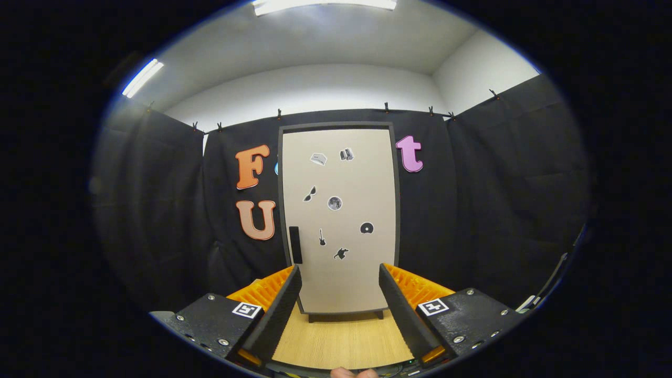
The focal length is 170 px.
I need the actual distance from point (302, 129) to the shoe cabinet seen at (340, 220), not the on-screen one. About 35.8 cm.
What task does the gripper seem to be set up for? Probably opening the cabinet door.
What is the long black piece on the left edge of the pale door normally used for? Pulling the door open.
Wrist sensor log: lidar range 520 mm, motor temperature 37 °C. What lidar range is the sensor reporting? The lidar range is 520 mm.
Which is the more distant of point (203, 189) and point (287, 72)? Point (287, 72).
Is point (408, 136) located more distant from the camera compared to the shoe cabinet seen at (340, 220)? Answer yes or no. Yes.
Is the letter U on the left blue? No, it's pinkish orange.
Give me the range from the camera to point (306, 265). About 52.1 cm.
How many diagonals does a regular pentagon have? A regular pentagon has five diagonals.
